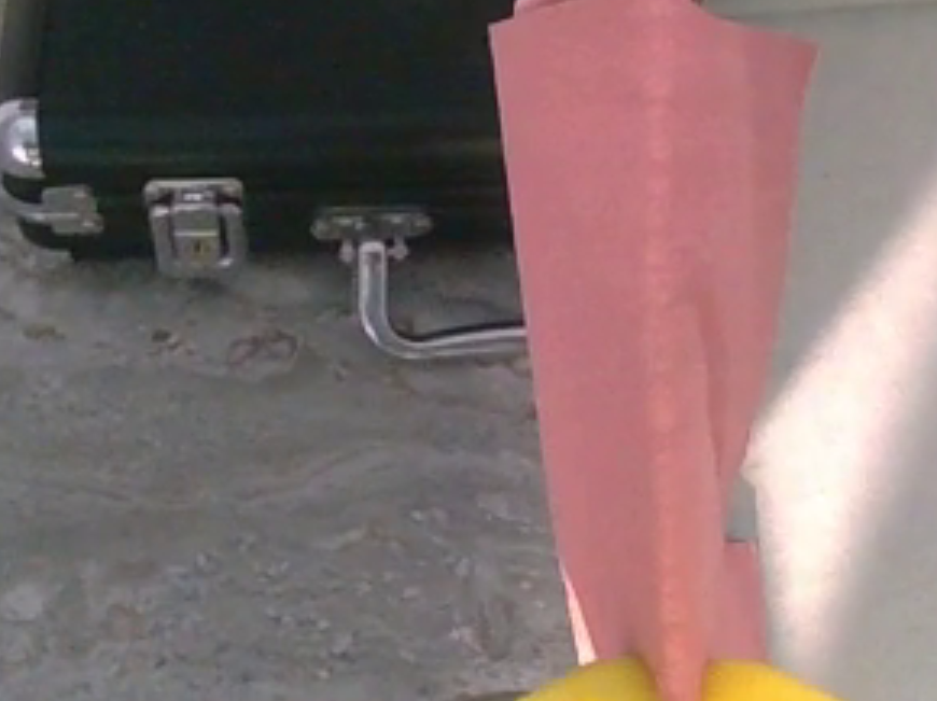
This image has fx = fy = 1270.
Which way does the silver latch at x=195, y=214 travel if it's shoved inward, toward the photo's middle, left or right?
Right.
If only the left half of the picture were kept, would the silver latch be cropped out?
No.
